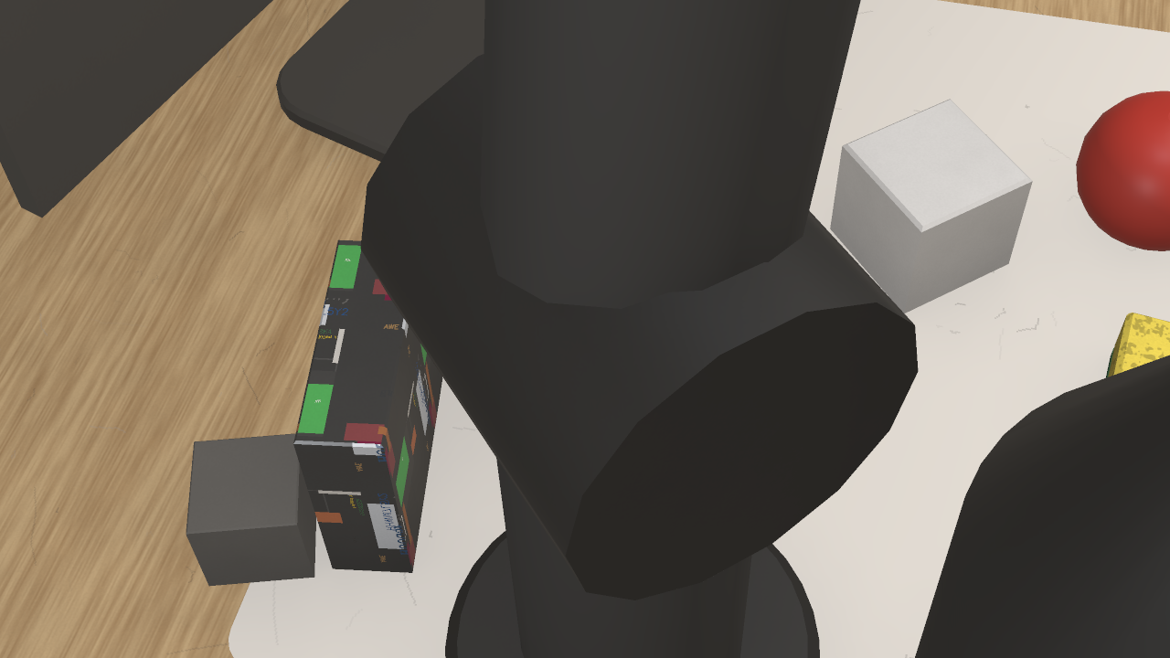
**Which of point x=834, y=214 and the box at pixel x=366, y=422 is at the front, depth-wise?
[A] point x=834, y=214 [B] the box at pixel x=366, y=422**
[B]

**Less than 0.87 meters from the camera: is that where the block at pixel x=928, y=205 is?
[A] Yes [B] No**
[A]

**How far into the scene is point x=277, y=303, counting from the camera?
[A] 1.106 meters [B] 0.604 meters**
[B]

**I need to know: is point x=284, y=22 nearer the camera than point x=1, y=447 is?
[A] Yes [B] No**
[B]

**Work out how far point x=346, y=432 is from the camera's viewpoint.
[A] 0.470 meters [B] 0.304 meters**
[A]

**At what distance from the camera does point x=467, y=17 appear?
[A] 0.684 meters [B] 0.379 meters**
[A]

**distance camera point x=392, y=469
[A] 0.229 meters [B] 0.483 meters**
[B]

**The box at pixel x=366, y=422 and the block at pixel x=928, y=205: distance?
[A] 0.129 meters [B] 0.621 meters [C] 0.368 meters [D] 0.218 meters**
[D]

